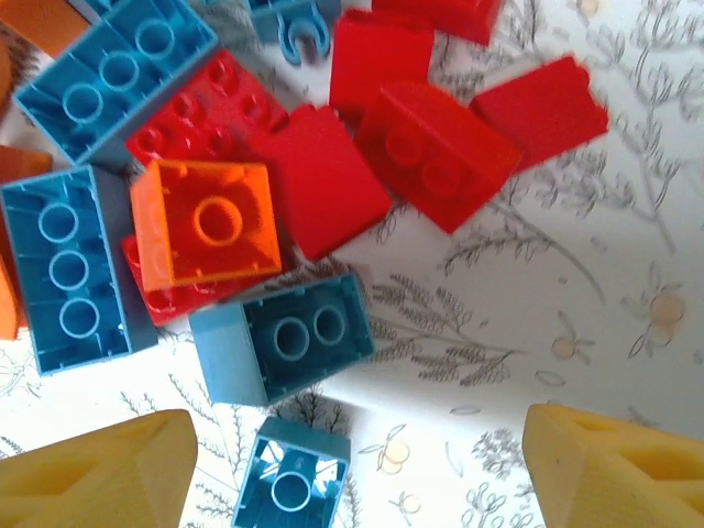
Q1. Quick check: fingertips to the orange brick @ (204, 215), along the approach axis, how far? Answer in millimeters.
A1. 42 millimeters

Q2. Depth estimate for the longer light blue brick @ (67, 217), please. Answer in millimeters.
A2. 145 millimeters

Q3. wrist view, fingers at the orange brick @ (204, 215), up or down?
A3. up

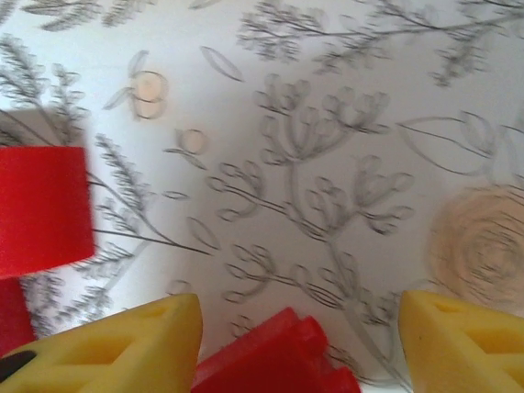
Q4. Quick check: fingertips to the small red plastic brick @ (46, 216), along the approach axis, how far? Answer in millimeters.
A4. 9 millimeters

Q5. wrist view, fingers at the small red plastic brick @ (46, 216), up or down?
A5. up

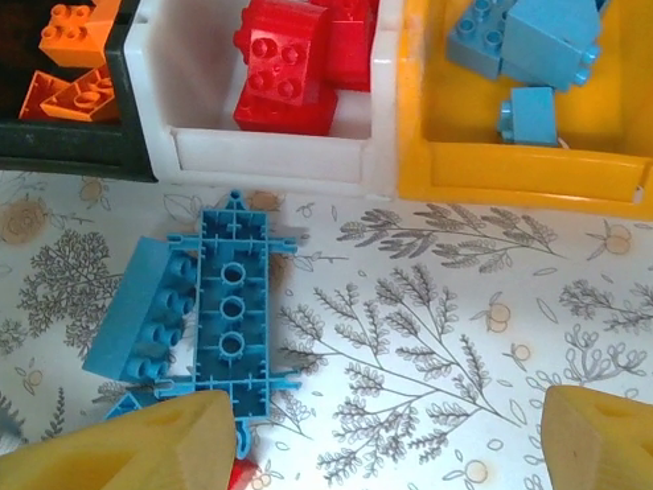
Q6. Quick check: fingertips to the yellow bin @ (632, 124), along the approach axis, how far? Answer in millimeters.
A6. 175 millimeters

Q7. wrist view, fingers at the light blue brick @ (526, 118), up or down?
A7. up

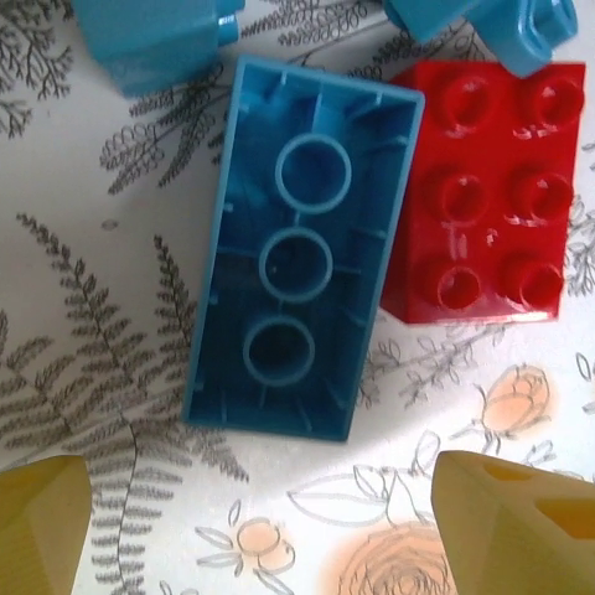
Q8. Quick check: fingertips to the small light blue lego @ (523, 31), along the approach axis, how far? Answer in millimeters.
A8. 19 millimeters

Q9. wrist view, fingers at the small light blue lego @ (523, 31), up or down?
A9. up

